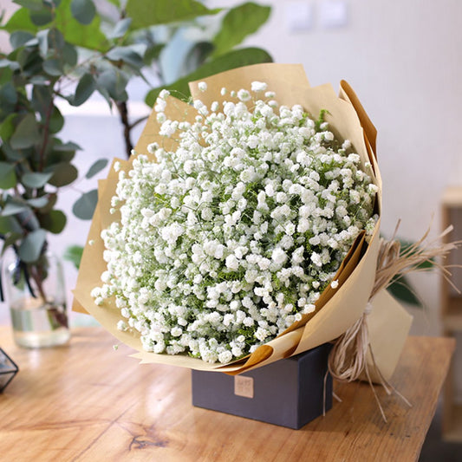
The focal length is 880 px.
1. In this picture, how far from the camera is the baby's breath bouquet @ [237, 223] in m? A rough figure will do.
1.2
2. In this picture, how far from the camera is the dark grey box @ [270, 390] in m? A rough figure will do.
1.2
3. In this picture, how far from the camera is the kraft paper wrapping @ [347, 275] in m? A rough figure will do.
1.1
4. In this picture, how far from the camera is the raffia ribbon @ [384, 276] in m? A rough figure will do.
1.2
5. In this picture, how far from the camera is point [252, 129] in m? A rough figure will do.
1.2
